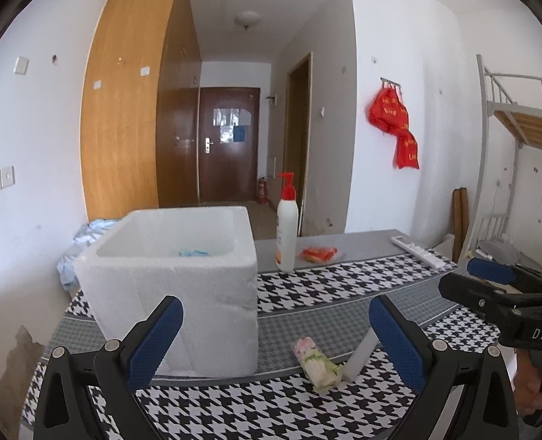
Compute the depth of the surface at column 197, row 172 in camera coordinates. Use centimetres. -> 366.5 cm
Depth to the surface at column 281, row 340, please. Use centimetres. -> 28.1 cm
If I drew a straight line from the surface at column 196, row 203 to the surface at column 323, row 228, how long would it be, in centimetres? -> 226.7 cm
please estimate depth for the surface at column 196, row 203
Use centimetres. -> 344.3 cm
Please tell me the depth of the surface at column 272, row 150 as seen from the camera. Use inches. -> 135.0 in
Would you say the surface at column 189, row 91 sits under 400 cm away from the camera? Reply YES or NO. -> YES
